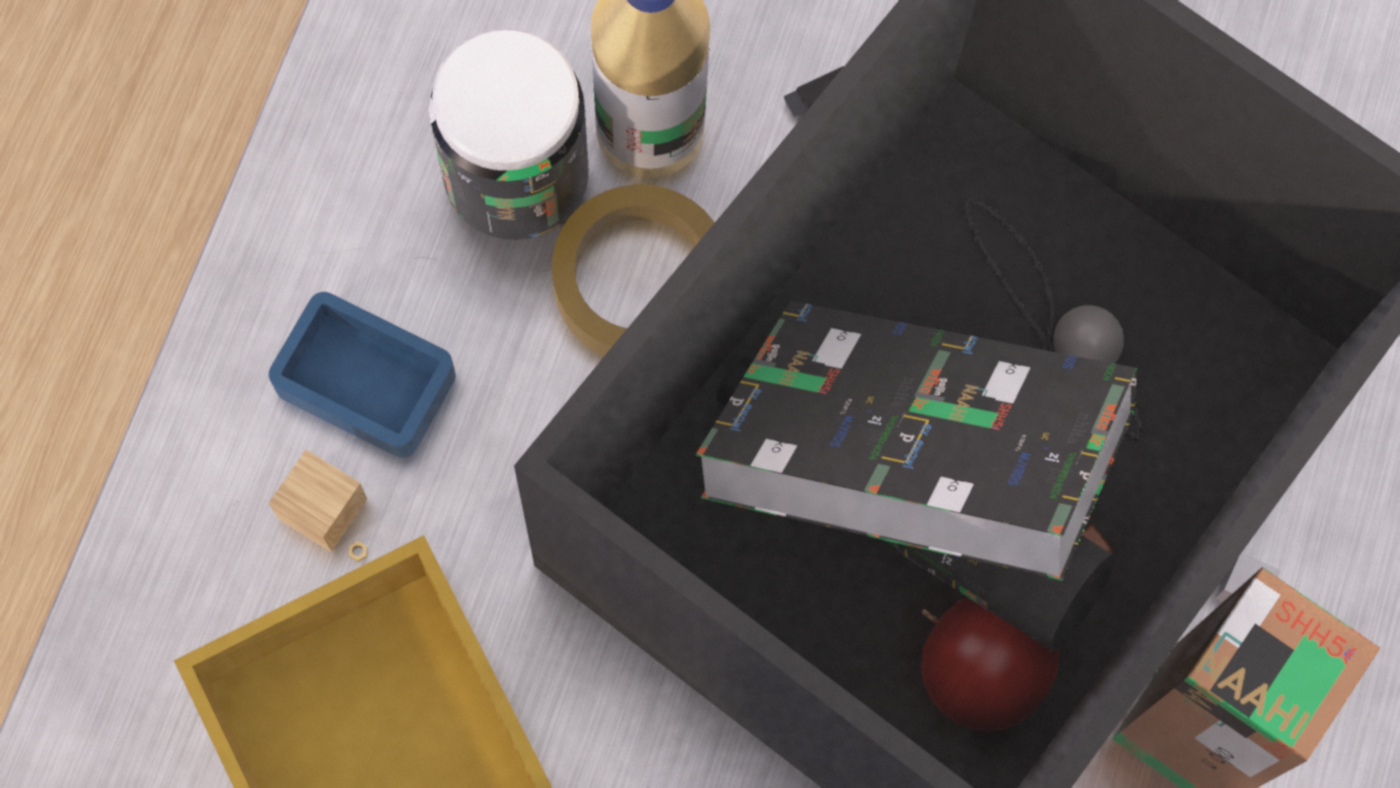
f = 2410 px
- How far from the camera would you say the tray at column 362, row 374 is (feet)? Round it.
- approximately 5 feet
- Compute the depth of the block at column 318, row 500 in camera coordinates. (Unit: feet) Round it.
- approximately 4 feet
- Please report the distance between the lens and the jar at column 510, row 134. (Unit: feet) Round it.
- approximately 4 feet
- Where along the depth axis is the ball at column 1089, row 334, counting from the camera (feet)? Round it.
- approximately 4 feet
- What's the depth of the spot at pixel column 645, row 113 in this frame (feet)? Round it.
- approximately 4 feet
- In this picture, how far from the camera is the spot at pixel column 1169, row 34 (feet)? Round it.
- approximately 4 feet
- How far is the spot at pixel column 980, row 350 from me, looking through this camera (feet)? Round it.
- approximately 4 feet
